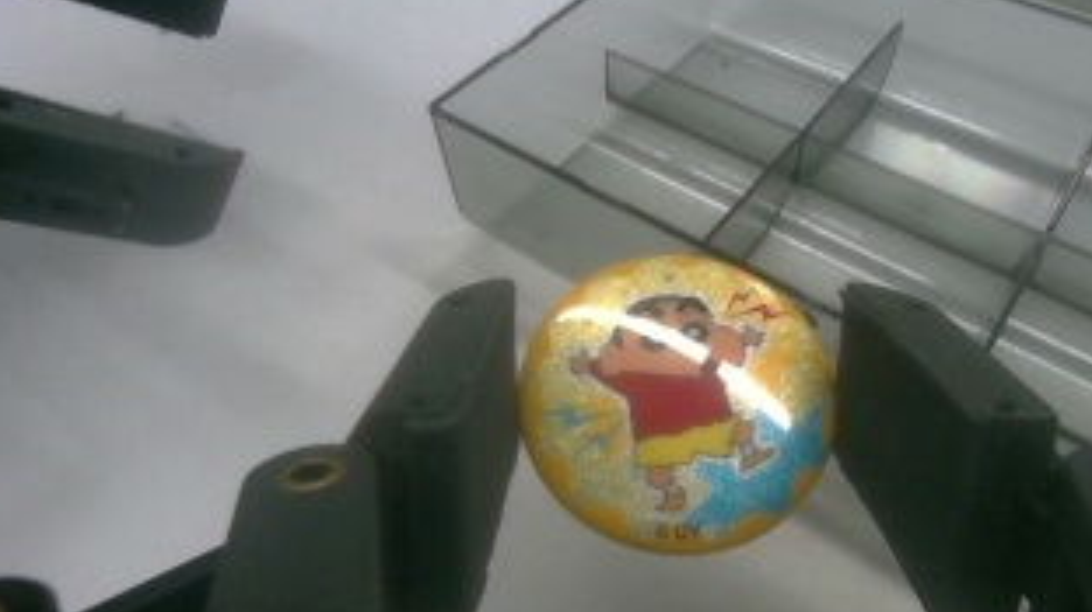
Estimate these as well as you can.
the round badge measured width:
36 mm
